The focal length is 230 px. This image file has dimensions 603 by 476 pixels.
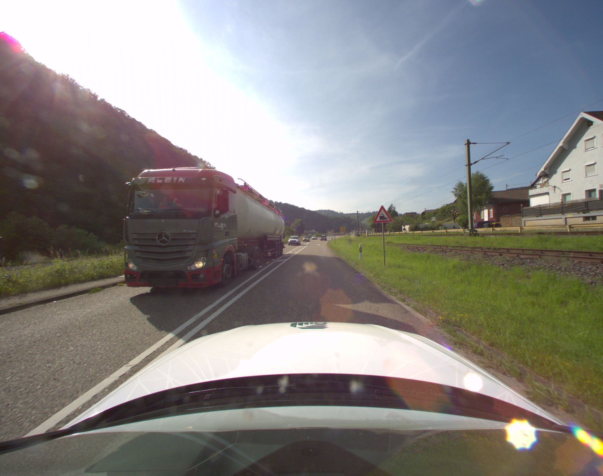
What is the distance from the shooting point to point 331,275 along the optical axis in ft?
28.9

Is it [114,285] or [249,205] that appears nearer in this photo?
[114,285]

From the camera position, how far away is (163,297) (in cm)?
570

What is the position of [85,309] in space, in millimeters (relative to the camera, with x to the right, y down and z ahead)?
(-4772, 1548, 4887)

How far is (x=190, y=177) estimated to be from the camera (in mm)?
7081

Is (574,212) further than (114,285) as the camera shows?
Yes

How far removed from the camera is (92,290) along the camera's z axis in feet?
21.1

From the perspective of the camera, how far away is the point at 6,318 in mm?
4258

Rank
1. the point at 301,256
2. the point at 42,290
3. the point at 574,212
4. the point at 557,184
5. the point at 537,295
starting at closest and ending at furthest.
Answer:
the point at 537,295, the point at 42,290, the point at 301,256, the point at 574,212, the point at 557,184

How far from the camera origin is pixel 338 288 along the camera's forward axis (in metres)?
6.55

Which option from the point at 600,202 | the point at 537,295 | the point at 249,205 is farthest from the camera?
the point at 600,202

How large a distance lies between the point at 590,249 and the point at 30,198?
10653 cm

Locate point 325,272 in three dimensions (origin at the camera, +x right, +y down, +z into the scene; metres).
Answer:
(0.84, 1.49, 9.52)

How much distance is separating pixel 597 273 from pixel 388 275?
438 centimetres

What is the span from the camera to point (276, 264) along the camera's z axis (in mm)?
12180

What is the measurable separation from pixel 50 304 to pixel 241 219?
528 centimetres

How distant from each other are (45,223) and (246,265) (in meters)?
40.1

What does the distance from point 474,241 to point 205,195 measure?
16.4m

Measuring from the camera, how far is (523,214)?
2798cm

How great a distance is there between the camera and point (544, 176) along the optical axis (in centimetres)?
2862

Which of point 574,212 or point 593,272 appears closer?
point 593,272

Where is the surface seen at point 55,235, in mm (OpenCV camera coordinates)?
(-34894, -148, 31415)

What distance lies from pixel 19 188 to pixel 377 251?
333ft
